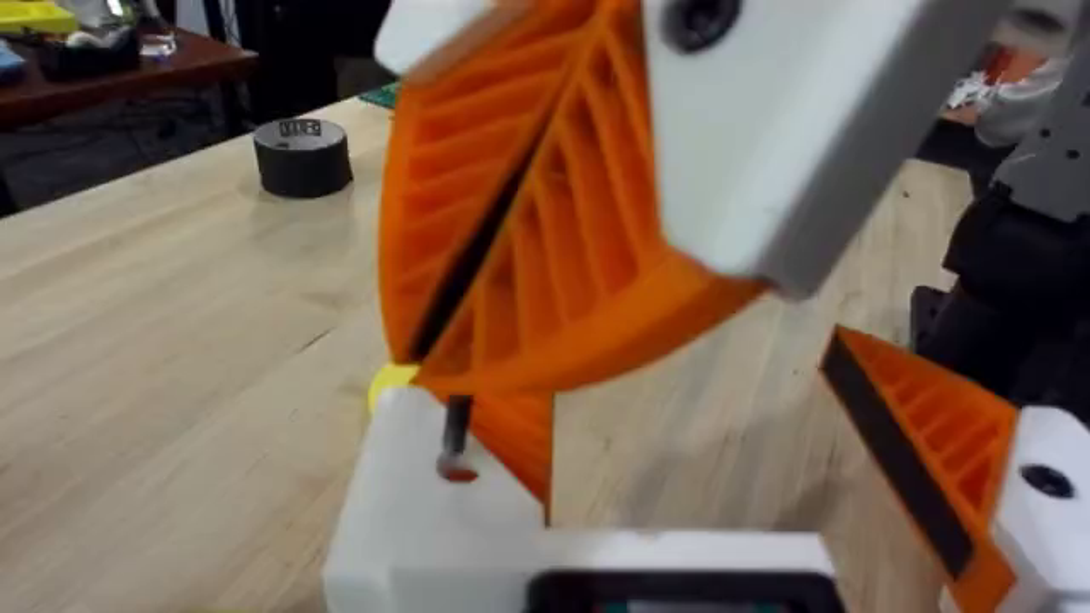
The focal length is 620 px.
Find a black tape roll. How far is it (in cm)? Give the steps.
Location: (300, 145)
Edges: (257, 164), (348, 151)
Apparent size = √((348 − 257)² + (164 − 151)²) = 92 px
Real size ≈ 8.2 cm
Depth = focal length × real size / apparent size = 620 × 8.2 / 92 = 55.3 cm
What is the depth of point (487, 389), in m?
0.118
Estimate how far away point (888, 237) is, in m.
0.644
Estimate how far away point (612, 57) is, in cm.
10.8
